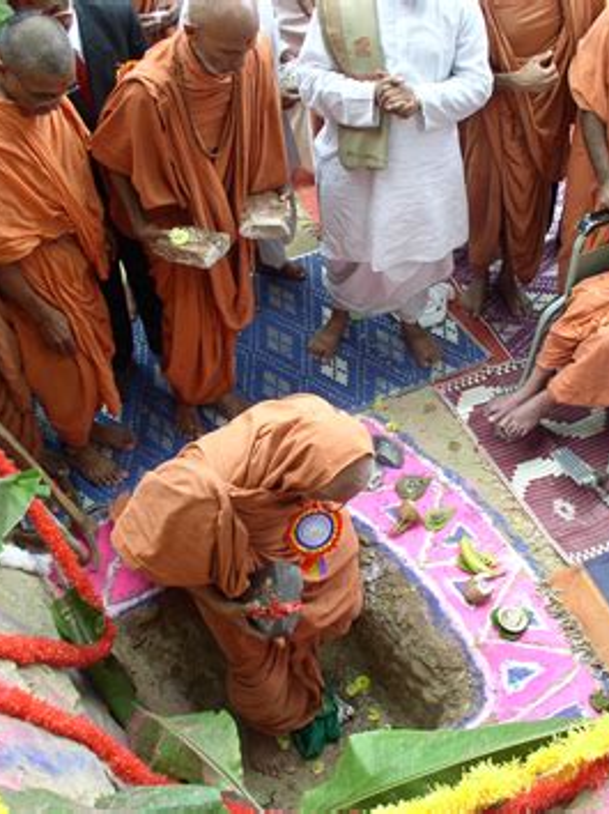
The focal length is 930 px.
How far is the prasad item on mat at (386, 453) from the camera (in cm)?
441.8
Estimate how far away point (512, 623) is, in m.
3.717
